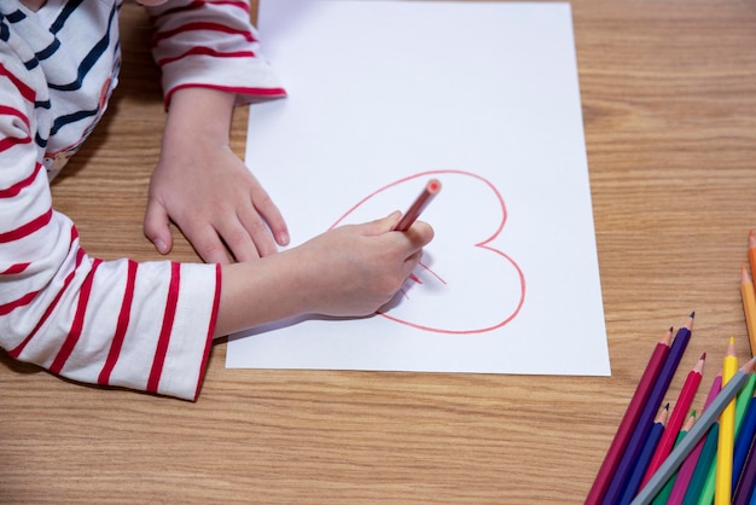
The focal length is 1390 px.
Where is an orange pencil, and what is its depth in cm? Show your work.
Location: (749, 303)
Endpoints: (751, 232), (752, 354)
Apparent size = sqrt((752 - 751)**2 + (354 - 232)**2) = 122 px
Physical size ~ 6.9 cm
Distance from the camera = focal length * physical size / apparent size = 1390 * 6.9 / 122 = 78.6 cm
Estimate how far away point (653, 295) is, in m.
0.793
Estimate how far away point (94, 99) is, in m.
0.795
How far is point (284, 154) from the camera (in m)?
0.837
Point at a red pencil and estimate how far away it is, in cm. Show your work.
Location: (675, 419)
Endpoints: (641, 488), (705, 353)
Apparent size = sqrt((705 - 641)**2 + (488 - 353)**2) = 149 px
Physical size ~ 8.0 cm
Distance from the camera = focal length * physical size / apparent size = 1390 * 8.0 / 149 = 74.6 cm
